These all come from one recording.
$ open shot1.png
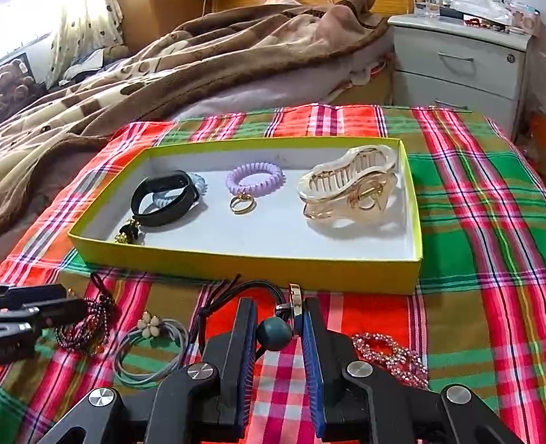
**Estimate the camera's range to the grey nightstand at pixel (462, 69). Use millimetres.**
683 millimetres

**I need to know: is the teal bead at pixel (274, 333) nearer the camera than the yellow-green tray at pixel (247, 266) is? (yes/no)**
yes

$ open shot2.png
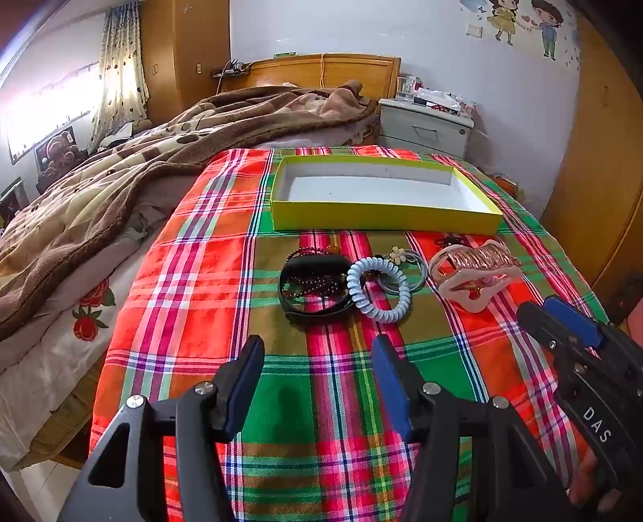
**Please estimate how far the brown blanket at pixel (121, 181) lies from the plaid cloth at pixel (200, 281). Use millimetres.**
581 millimetres

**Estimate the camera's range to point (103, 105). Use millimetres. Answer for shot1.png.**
806 millimetres

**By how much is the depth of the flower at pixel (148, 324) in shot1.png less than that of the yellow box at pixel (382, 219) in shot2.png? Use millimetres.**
54 millimetres

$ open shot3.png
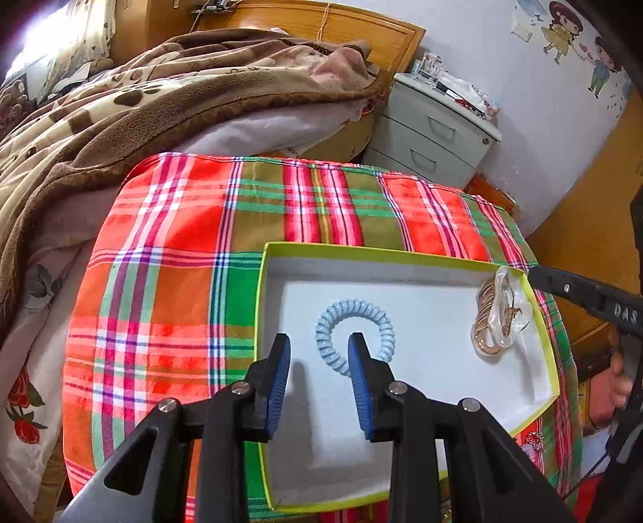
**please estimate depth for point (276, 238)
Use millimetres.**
191 millimetres

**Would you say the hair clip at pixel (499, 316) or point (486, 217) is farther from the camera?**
point (486, 217)

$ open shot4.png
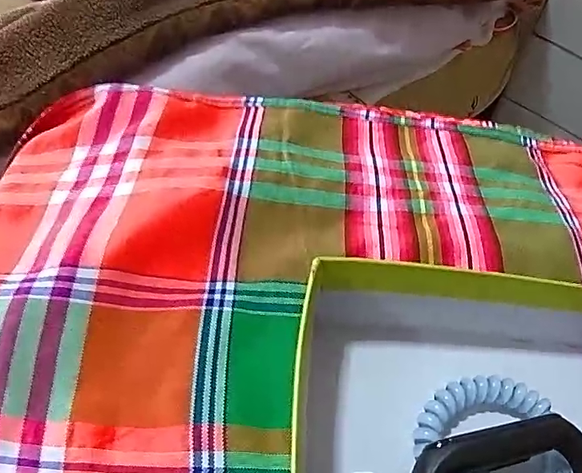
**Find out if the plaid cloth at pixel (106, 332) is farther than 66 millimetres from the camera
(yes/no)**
yes

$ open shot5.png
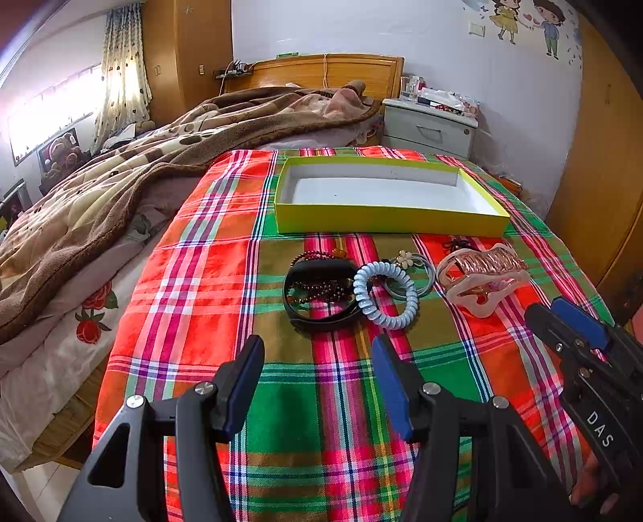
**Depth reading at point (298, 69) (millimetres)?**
1212 millimetres

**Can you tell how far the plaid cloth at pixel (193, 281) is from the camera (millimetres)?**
198 millimetres

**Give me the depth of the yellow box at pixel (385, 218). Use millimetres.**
235 millimetres

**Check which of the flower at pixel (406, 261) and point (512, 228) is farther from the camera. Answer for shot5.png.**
point (512, 228)

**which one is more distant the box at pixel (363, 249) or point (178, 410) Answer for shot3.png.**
the box at pixel (363, 249)

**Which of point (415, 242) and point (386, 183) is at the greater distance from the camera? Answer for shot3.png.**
point (386, 183)

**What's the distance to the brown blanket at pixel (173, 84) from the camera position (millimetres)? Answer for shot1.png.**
622 millimetres

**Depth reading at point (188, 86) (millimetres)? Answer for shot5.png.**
1299 millimetres

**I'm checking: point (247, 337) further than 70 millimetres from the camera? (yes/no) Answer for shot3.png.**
yes

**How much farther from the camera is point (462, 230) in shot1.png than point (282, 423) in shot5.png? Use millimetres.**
99 millimetres

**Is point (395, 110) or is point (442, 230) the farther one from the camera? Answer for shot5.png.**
point (395, 110)

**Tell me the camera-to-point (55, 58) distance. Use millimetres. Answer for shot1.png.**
1761 millimetres

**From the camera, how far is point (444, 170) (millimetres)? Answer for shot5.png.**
336 millimetres

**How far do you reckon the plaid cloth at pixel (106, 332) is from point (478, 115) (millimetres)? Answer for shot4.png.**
825 millimetres

